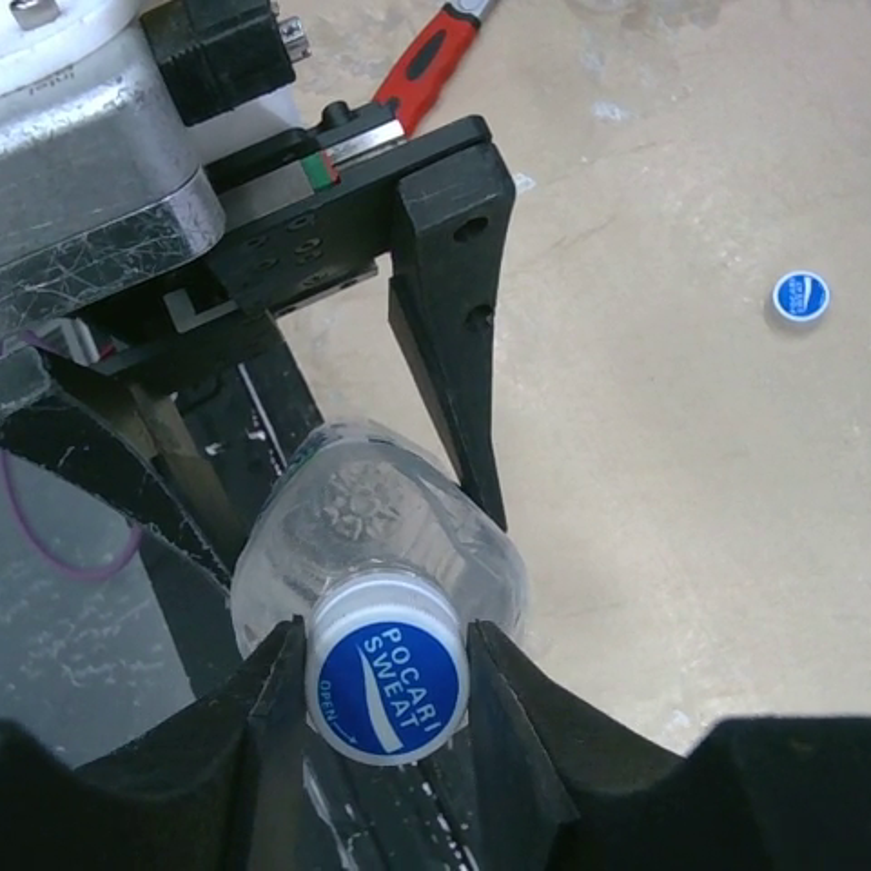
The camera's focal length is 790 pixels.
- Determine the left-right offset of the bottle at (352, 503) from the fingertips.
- 0.008 m to the left
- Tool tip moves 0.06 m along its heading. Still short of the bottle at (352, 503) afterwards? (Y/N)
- N
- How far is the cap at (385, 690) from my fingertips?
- 0.013 m
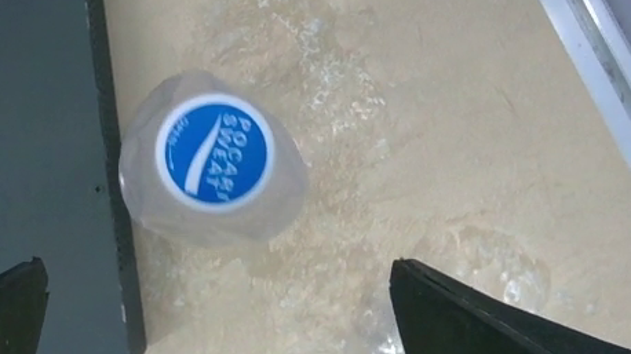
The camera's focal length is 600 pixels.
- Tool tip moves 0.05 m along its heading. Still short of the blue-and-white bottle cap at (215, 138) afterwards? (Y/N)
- N
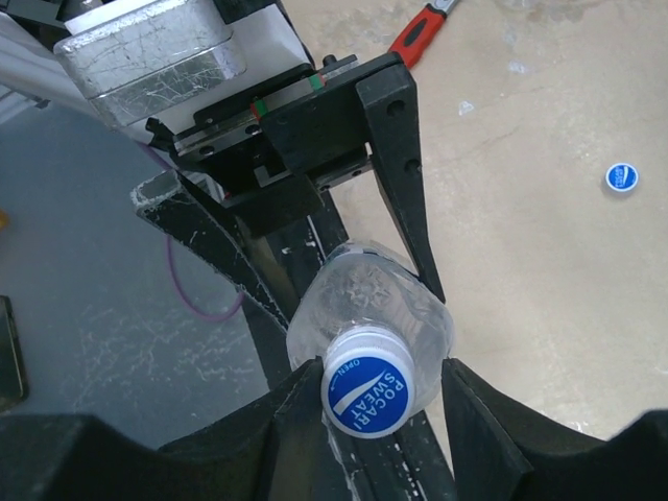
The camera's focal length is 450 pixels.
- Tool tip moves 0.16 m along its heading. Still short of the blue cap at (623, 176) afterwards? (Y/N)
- Y
